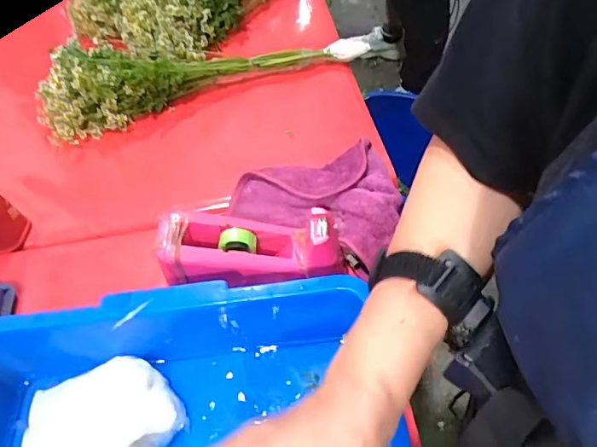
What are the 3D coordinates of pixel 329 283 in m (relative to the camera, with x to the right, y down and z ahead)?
(0.028, 0.055, 0.442)

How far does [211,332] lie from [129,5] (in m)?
0.673

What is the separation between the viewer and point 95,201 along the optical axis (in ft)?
2.549

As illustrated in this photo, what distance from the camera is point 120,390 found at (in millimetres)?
466

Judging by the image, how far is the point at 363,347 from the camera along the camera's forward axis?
0.299 meters

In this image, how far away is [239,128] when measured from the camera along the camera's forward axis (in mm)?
858

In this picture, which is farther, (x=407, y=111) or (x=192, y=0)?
(x=407, y=111)

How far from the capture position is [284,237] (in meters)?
0.553

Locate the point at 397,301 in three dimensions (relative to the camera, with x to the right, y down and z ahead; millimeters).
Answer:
(61, 48, 299)

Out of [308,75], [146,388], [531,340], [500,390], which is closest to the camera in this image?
[531,340]

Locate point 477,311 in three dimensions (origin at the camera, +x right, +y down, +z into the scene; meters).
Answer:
(0.117, 0.058, 0.318)

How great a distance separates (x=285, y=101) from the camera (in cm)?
87.7

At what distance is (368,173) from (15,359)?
1.498 feet

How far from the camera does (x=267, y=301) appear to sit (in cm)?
44.9

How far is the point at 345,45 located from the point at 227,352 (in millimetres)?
601

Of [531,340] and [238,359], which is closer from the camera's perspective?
[531,340]

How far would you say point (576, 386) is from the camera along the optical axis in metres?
0.179

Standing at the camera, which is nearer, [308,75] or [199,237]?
[199,237]

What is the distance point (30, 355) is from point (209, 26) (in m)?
0.661

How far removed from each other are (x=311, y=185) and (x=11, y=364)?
0.388 metres

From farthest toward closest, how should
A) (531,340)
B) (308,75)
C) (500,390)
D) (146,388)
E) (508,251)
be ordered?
(308,75) → (146,388) → (500,390) → (508,251) → (531,340)

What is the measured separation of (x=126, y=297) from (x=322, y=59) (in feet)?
1.927

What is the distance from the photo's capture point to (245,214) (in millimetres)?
652
